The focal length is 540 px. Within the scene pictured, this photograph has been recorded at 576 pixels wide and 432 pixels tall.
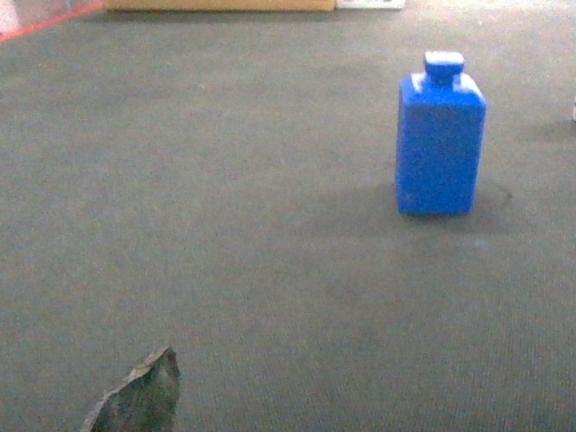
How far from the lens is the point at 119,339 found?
0.25 meters

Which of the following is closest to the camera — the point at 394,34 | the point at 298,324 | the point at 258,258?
the point at 298,324

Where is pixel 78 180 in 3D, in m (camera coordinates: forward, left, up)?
(0.403, 0.148, 0.025)

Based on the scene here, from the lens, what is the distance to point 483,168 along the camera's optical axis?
381 millimetres

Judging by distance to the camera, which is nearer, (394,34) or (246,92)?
(246,92)

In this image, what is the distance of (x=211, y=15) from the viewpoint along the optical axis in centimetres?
106.4

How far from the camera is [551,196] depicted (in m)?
0.34

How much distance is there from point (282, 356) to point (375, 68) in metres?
0.51

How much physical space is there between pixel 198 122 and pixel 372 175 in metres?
0.20

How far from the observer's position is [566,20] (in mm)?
957

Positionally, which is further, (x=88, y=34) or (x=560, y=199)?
(x=88, y=34)

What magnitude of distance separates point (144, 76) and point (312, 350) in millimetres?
513

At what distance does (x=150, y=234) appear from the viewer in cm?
32.9

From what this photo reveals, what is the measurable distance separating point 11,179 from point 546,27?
0.86 metres

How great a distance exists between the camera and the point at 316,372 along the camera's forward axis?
22.4cm

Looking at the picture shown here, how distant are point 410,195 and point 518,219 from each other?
0.07m

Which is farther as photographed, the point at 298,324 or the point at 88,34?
the point at 88,34

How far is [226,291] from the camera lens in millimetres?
274

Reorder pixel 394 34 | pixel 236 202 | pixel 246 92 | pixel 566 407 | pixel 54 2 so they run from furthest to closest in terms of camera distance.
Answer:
1. pixel 54 2
2. pixel 394 34
3. pixel 246 92
4. pixel 236 202
5. pixel 566 407

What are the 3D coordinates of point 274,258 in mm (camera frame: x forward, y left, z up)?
(298, 7, -23)

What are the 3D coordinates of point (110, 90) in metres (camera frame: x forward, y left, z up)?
(0.618, 0.191, 0.136)

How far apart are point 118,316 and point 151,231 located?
78 mm

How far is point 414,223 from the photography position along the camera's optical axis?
32.0 cm
